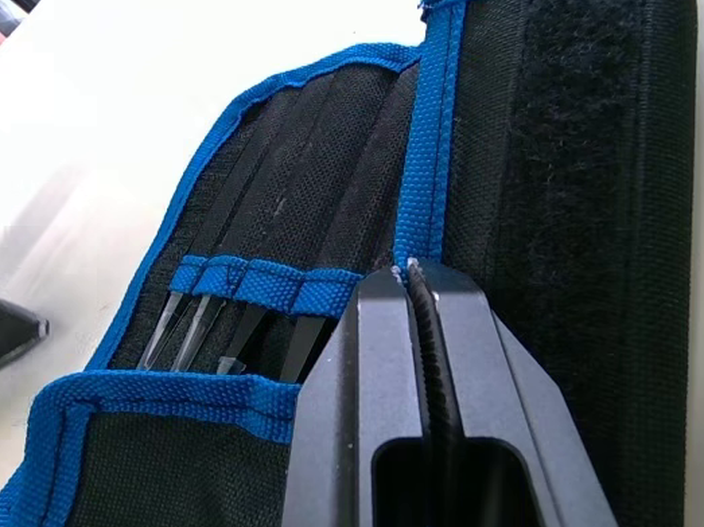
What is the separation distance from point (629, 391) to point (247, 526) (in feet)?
0.239

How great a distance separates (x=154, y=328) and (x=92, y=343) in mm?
43

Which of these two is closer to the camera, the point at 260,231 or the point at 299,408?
the point at 299,408

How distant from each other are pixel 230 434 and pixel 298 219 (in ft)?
0.175

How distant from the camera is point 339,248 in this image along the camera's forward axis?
12.2cm

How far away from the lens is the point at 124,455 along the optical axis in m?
0.119

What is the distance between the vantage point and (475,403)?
62mm

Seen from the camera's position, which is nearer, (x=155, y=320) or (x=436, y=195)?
(x=436, y=195)

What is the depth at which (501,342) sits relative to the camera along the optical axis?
0.234ft

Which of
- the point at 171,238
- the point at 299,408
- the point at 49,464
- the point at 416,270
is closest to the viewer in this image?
the point at 299,408

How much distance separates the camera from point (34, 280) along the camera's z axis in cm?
21.9

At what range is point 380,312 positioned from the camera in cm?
7.6

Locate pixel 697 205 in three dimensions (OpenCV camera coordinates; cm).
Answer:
(6.5, -1.1, 9.8)

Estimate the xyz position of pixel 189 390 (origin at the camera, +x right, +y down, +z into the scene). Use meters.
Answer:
(-0.035, 0.027, 0.116)

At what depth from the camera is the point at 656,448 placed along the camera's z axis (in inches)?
3.22

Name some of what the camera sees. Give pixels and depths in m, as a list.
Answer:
- tweezers [245,332]: 0.124 m

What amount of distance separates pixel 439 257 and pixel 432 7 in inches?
2.60

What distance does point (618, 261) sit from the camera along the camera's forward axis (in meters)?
0.092
